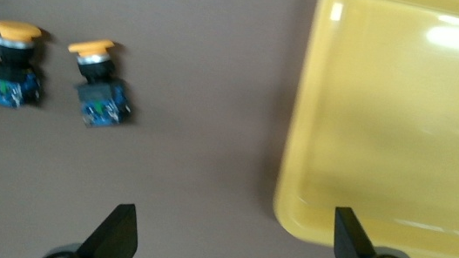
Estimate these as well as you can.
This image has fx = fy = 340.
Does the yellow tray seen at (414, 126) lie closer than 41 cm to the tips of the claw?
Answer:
Yes
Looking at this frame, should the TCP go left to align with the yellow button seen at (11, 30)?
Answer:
Yes
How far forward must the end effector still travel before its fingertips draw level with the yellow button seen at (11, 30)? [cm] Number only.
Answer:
15.4
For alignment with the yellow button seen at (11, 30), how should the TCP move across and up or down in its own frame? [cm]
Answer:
left: 21.4, up: 9.8
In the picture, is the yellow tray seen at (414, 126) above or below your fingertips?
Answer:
Above
